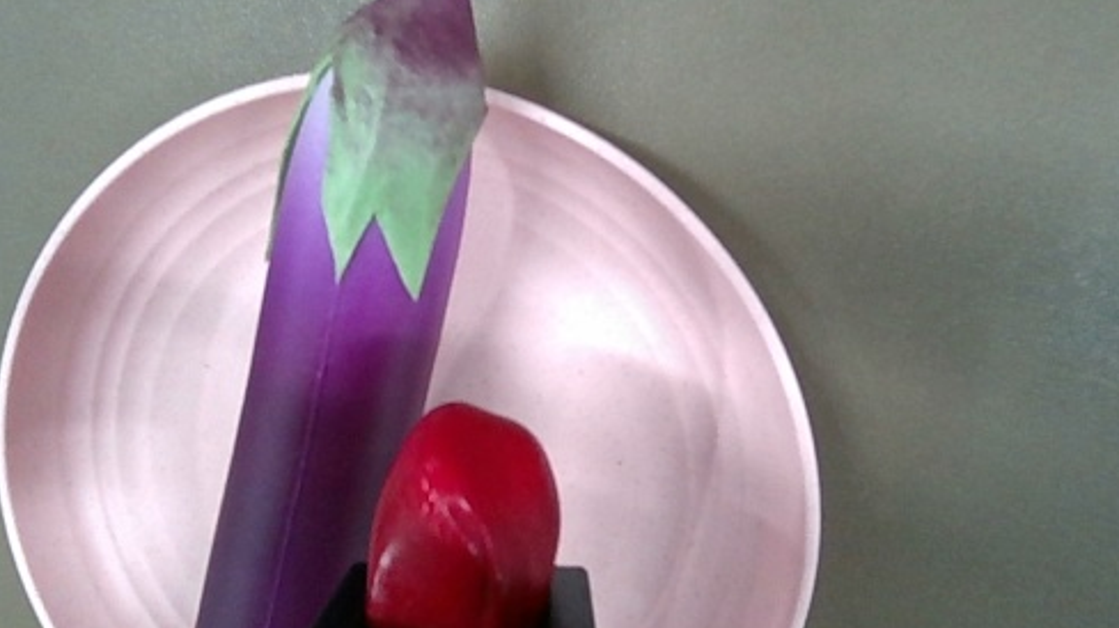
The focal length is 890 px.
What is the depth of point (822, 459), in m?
0.21
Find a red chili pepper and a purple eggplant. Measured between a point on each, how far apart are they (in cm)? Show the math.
Red chili pepper: at (462, 546), depth ≈ 13.1 cm
Purple eggplant: at (377, 166), depth ≈ 15.5 cm
Difference in the image plane ≈ 6.2 cm
Depth difference = 15.5 − 13.1 = 2.4 cm
Total distance = √(difference in the image plane² + depth difference²) = √(6.2² + 2.4²) = 6.6 cm
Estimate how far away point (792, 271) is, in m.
0.20
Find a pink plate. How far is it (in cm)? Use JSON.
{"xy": [606, 326], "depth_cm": 20.7}
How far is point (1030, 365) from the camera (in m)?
0.20
